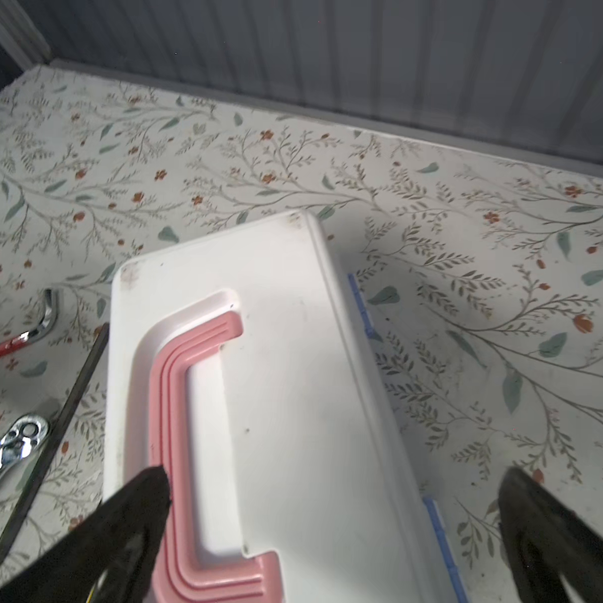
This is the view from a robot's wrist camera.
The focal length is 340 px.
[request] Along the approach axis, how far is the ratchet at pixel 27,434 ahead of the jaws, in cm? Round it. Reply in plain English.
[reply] Ignoring sideways offset, the ratchet at pixel 27,434 is ahead of the fingertips along the approach axis by 15 cm.
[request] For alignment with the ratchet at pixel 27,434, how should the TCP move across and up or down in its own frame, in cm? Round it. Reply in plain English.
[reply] The alignment correction needed for the ratchet at pixel 27,434 in the gripper's frame is 25 cm left and 14 cm down.
